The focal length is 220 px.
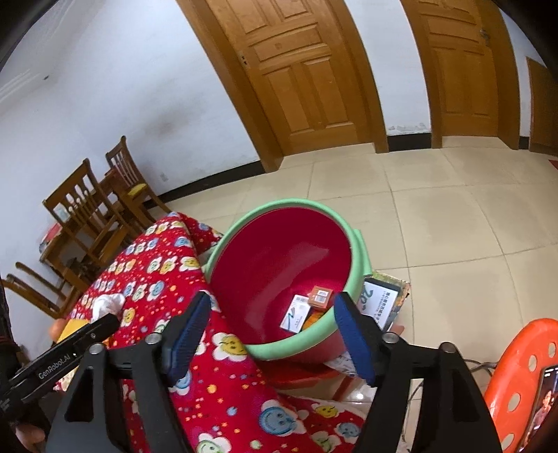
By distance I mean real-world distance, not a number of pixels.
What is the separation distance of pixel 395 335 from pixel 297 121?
178.2cm

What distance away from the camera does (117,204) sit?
1.29 m

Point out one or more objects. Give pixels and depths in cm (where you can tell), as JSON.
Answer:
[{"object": "printed box", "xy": [384, 303], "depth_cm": 40.9}, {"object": "orange plastic stool", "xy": [523, 369]}, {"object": "small orange box", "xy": [320, 296], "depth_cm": 43.8}, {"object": "white card", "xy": [295, 313], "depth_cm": 46.8}]

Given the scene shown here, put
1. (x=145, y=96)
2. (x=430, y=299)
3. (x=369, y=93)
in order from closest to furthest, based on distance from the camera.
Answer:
(x=430, y=299)
(x=369, y=93)
(x=145, y=96)

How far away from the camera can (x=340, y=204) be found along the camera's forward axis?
1.13 m

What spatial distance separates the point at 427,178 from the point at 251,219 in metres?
1.16

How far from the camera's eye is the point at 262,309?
467mm

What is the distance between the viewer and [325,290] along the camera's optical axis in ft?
1.45

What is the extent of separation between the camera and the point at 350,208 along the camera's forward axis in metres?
1.08

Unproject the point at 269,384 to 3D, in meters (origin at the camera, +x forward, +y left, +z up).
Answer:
(0.160, 0.004, -0.130)

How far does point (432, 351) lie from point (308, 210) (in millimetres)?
289

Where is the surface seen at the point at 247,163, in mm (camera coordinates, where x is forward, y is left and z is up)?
(1724, 223, 628)

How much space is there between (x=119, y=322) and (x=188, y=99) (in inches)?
68.58

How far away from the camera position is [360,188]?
115.9cm

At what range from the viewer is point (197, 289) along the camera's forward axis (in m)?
0.26

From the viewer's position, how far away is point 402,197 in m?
0.98

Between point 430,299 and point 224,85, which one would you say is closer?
point 430,299

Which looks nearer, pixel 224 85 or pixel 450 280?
pixel 450 280
